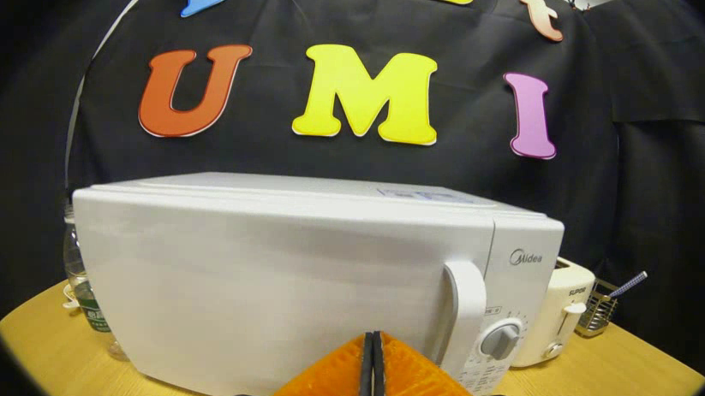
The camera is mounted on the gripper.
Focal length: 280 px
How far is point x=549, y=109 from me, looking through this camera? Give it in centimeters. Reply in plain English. Measured from the camera, point x=549, y=109 is 59.7 cm away.
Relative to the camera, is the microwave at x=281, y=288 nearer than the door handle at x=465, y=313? Nope.
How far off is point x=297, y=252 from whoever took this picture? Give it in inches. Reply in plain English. The range from the camera to point x=297, y=252 is 5.9 in.
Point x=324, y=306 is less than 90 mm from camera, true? Nope.
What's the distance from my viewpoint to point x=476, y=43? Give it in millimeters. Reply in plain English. From the lens, point x=476, y=43 is about 612 mm away.
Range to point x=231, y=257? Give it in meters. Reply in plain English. Point x=231, y=257 is at a depth of 0.148 m.
